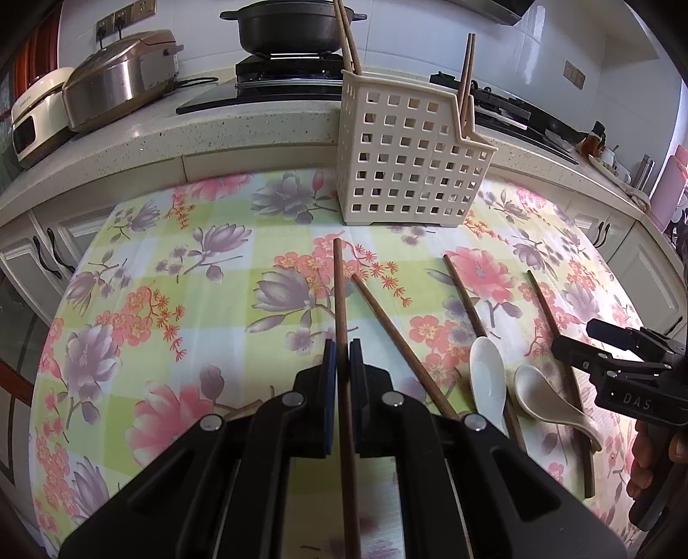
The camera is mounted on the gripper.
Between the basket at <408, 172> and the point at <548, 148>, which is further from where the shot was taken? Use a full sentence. When the point at <548, 148> and the basket at <408, 172> are compared by camera distance, the farther is the point at <548, 148>.
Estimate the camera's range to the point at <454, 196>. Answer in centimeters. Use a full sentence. From the viewpoint of this photo, the point at <454, 196> is 25.3 centimeters away.
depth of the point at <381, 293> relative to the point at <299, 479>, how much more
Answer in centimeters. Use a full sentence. In this image, the point at <381, 293> is behind the point at <299, 479> by roughly 9.4 centimeters.
